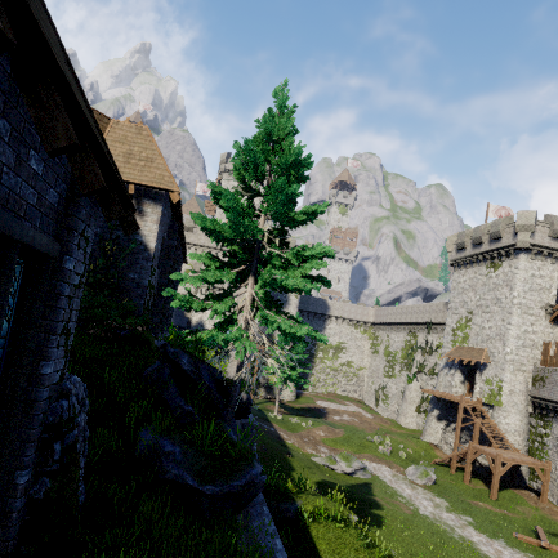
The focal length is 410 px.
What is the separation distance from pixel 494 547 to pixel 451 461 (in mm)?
13607

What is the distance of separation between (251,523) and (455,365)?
40.0 meters

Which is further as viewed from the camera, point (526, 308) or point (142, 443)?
point (526, 308)

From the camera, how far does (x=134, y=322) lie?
12208 mm

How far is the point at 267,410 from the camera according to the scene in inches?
1789

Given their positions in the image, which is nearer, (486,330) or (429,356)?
(486,330)

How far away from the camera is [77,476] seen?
21.5 ft

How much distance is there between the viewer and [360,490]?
26440mm

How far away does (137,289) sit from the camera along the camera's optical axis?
51.8ft

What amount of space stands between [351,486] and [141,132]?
2442cm

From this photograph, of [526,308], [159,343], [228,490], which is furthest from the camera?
[526,308]

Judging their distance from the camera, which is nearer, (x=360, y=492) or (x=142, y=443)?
(x=142, y=443)

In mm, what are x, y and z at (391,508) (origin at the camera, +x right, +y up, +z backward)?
(6653, -13901, -24901)

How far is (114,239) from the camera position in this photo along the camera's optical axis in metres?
15.5

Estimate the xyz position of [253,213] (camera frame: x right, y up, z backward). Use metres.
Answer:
(-0.83, 1.92, -12.32)

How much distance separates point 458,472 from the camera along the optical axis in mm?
35833

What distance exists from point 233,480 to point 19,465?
4.07 m

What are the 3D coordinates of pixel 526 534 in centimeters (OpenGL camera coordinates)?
(1465, -1534, -2540)

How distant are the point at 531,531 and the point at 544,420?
1186 centimetres

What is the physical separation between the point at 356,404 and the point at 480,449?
3157 cm

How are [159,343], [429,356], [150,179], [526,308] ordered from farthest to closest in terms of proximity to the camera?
[429,356], [526,308], [150,179], [159,343]

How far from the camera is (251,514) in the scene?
352 inches

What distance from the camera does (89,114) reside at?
6.71 meters
